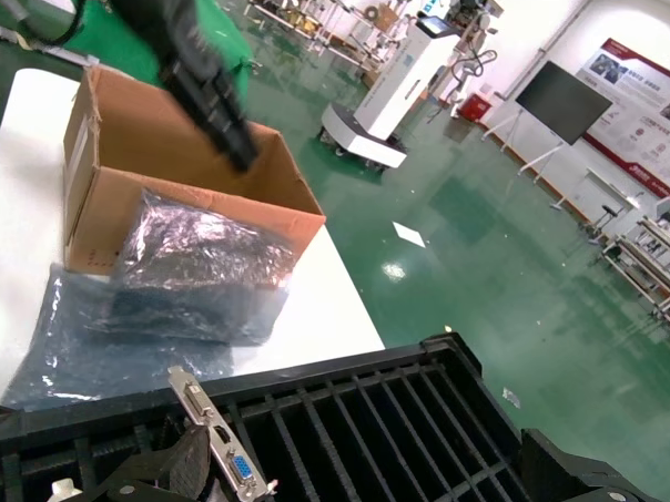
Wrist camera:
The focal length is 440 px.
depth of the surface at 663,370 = 4200 millimeters.
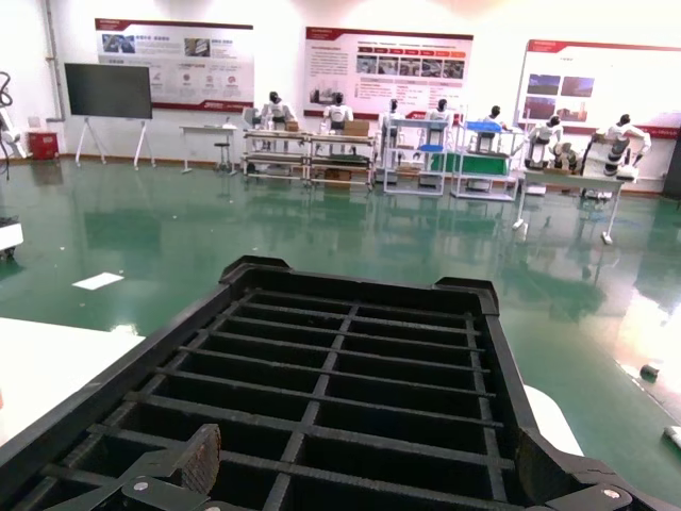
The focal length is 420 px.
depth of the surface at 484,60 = 5910 millimeters.
